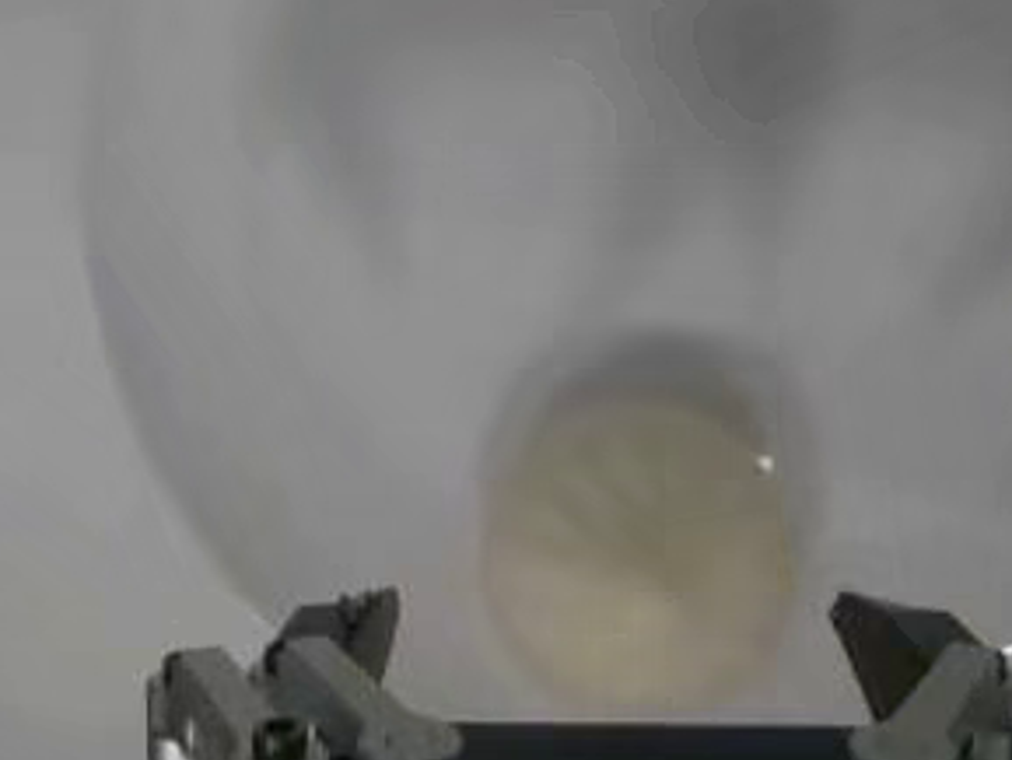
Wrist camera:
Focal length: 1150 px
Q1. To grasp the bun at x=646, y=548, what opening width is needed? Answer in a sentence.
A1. The bun at x=646, y=548 has a width of 0.085 m.

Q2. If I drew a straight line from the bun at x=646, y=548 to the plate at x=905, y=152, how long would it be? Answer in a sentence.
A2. The actual distance between the bun at x=646, y=548 and the plate at x=905, y=152 is close to 0.125 m.

